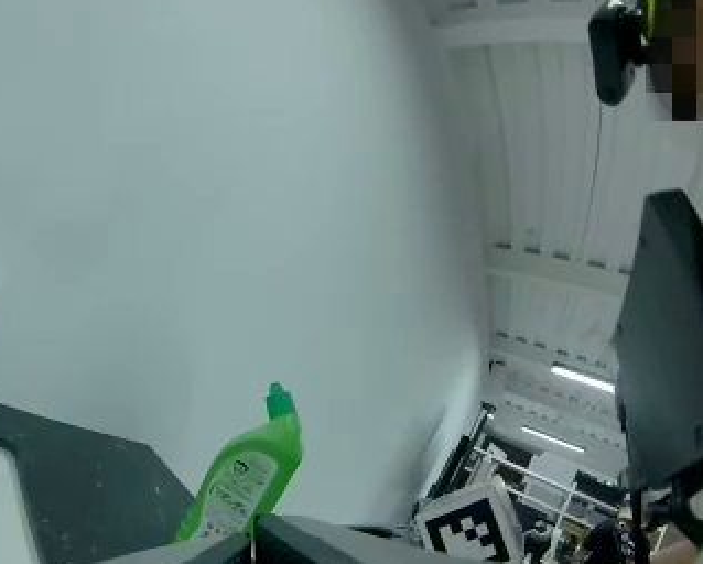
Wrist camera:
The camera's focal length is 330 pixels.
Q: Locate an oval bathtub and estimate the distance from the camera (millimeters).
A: I don't see the oval bathtub anywhere in the frame.
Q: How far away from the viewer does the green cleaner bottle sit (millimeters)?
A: It's roughly 296mm from the lens.
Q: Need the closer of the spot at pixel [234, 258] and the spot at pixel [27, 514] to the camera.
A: The spot at pixel [27, 514] is closer.
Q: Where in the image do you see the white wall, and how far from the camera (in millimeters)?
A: [93, 89], 389mm
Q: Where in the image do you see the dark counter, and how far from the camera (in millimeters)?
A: [98, 487], 277mm
